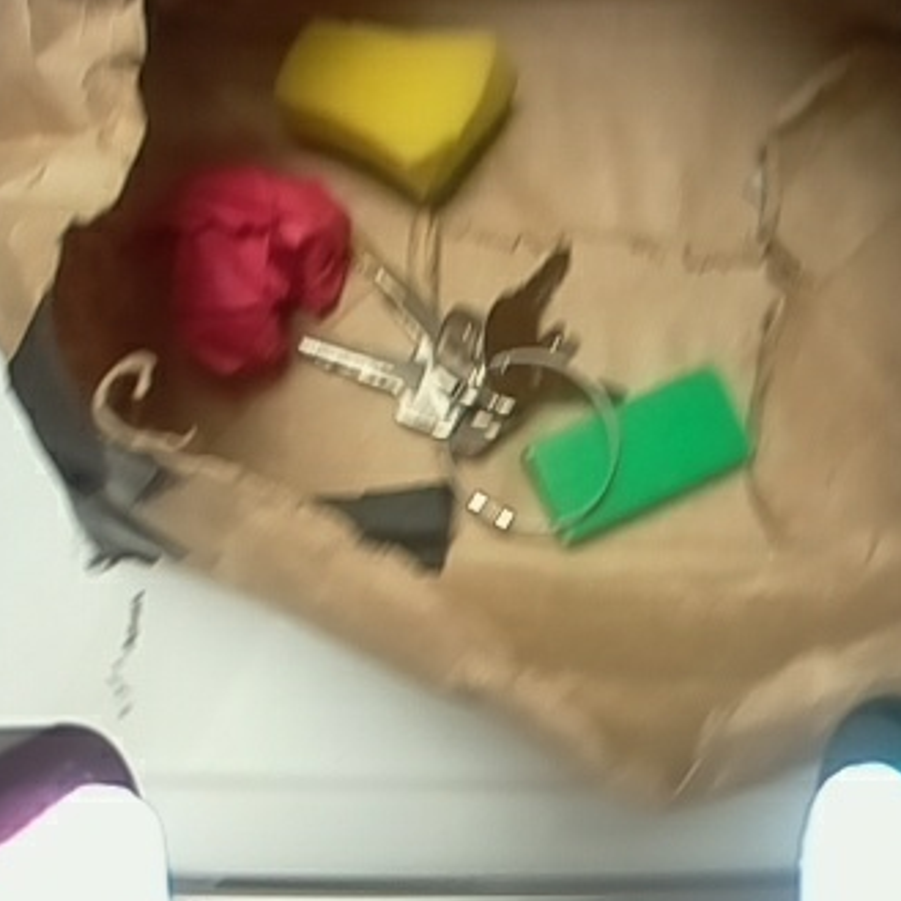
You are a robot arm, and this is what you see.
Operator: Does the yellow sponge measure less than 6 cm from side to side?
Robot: Yes.
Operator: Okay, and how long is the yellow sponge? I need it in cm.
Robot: 5.9
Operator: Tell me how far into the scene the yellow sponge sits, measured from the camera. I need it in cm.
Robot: 24.1
